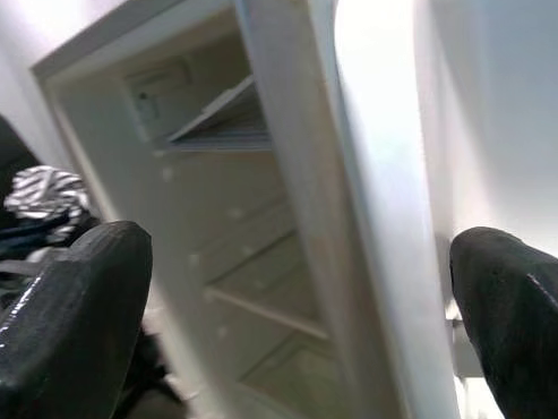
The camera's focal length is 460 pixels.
**Question:** Which is closer: the surface at column 67, row 322, the surface at column 231, row 394?
**Answer:** the surface at column 67, row 322

**Question:** At what distance from the camera does the surface at column 318, row 116 appear?
**Answer:** 163 millimetres

**Question:** farther from camera: the surface at column 437, row 287 or the surface at column 77, row 71?
**Answer:** the surface at column 77, row 71

**Question:** What depth does the camera see the surface at column 477, row 348 at?
**Answer:** 91 millimetres

**Question:** From the camera, how far is the surface at column 76, row 144?
**Answer:** 534 millimetres

**Question:** How far would I have to move to get from the surface at column 67, row 322 to the surface at column 231, row 394 in a straight line?
**Answer:** 688 millimetres

